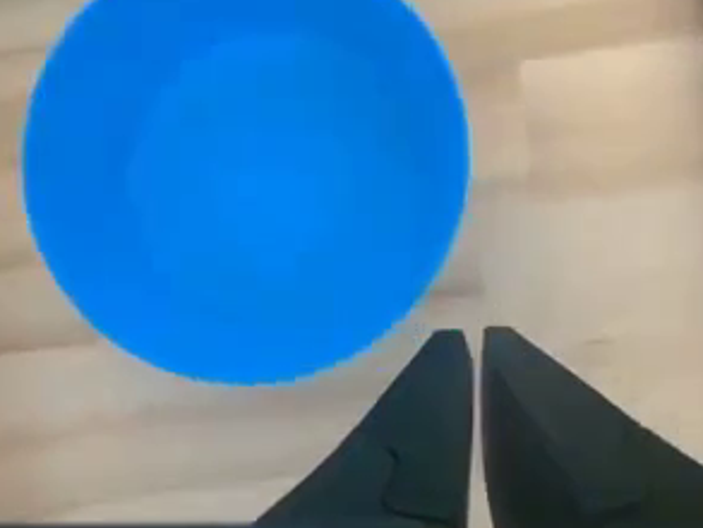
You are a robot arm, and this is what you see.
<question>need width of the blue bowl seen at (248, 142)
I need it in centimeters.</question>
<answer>~11.8 cm.</answer>
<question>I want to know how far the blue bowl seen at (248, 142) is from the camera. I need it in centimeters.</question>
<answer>~24.6 cm.</answer>
